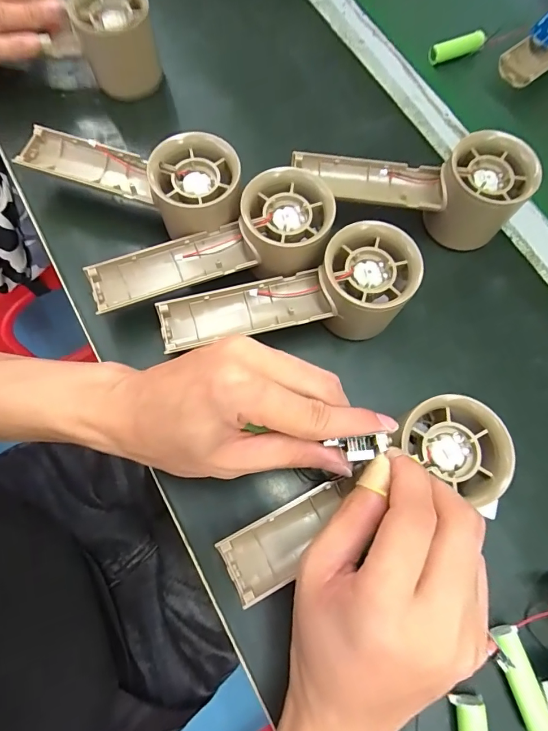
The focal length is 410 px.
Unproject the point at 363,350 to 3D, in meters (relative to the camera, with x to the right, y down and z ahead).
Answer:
(0.062, -0.010, 0.285)

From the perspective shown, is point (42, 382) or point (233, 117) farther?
point (233, 117)

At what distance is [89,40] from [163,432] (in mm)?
304

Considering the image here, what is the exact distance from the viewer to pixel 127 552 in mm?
370

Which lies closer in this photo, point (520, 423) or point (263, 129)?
point (520, 423)

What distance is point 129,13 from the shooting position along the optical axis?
308 millimetres

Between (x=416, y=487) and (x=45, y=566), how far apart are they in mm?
286

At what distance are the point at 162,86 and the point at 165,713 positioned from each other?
53.1 centimetres

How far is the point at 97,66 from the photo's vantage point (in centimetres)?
33.0

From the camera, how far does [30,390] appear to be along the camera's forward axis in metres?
0.219

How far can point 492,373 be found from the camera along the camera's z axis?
0.283 m

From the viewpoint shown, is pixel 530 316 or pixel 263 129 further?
pixel 263 129

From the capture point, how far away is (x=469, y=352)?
0.287 meters

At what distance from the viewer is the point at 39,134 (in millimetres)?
290

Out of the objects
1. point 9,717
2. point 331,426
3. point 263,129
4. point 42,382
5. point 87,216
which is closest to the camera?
point 331,426

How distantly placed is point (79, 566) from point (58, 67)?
0.394 metres

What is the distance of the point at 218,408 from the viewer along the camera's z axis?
0.175 meters

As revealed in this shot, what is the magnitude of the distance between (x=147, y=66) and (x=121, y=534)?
0.395 metres

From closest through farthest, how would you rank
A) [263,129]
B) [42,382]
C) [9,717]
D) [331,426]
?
[331,426] < [42,382] < [9,717] < [263,129]

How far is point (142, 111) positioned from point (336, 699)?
421 mm

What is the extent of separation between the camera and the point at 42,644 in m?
0.282

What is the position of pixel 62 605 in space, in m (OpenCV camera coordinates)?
(-0.155, 0.176, 0.303)

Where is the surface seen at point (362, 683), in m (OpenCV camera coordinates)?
(0.033, 0.120, 0.156)
